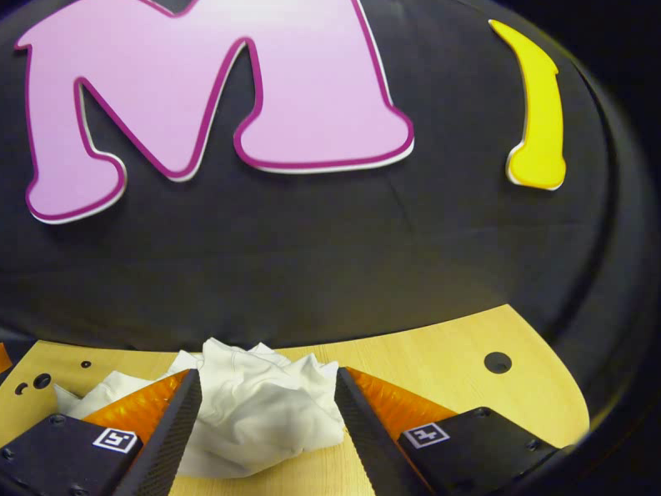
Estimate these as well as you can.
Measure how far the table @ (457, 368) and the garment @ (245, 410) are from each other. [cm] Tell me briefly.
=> The table @ (457, 368) and the garment @ (245, 410) are 33.4 cm apart.
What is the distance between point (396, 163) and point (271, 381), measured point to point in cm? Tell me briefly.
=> A straight line from point (396, 163) to point (271, 381) would be 35.9 cm long.
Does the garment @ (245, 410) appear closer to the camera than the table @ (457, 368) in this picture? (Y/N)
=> Y.
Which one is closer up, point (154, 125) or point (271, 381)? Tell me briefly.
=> Looking at point (154, 125) and point (271, 381), what sits nearer the lens is point (154, 125).
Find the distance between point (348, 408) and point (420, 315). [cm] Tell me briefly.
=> Point (420, 315) lies at a distance from point (348, 408) of about 35.9 cm.
